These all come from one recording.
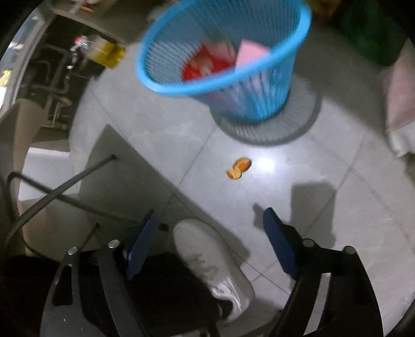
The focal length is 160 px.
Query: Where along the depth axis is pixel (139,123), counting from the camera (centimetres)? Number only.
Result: 50.1
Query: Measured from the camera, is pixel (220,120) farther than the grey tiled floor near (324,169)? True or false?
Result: True
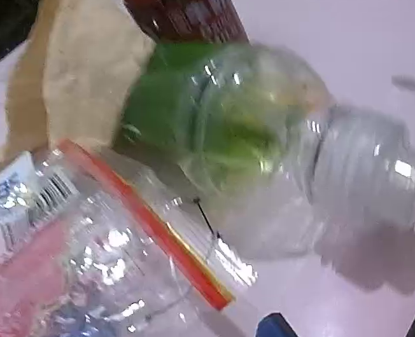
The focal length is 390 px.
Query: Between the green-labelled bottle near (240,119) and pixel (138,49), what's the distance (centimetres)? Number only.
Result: 7.6
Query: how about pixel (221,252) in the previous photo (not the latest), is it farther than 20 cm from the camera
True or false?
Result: True
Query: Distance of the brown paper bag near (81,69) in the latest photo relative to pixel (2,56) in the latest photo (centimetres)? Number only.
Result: 146.2
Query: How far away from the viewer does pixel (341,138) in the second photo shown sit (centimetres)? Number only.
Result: 12.7
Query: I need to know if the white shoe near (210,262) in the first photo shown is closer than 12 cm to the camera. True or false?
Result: False
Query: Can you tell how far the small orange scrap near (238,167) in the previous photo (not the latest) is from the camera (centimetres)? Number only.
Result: 32.4
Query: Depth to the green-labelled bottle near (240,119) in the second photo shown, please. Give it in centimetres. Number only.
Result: 15.3
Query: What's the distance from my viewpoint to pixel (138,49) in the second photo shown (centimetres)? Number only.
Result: 19.6
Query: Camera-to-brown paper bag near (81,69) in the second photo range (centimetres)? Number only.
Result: 21.3
